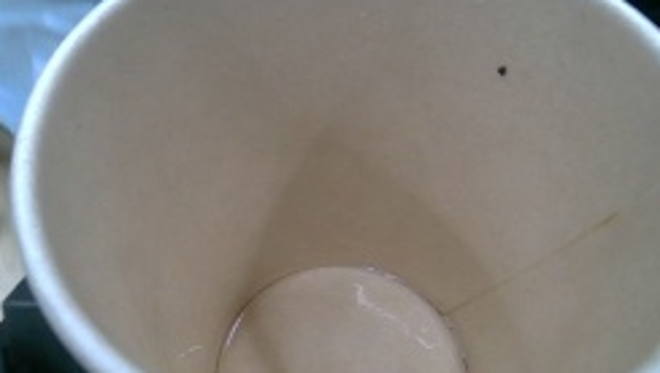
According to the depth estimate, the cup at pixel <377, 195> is 14.5cm from the camera.
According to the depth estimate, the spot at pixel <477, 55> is 9.8cm from the camera.
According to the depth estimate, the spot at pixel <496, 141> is 10.8cm from the camera.
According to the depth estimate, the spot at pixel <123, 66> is 8.1cm from the camera.
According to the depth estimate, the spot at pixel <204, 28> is 9.1cm from the camera.
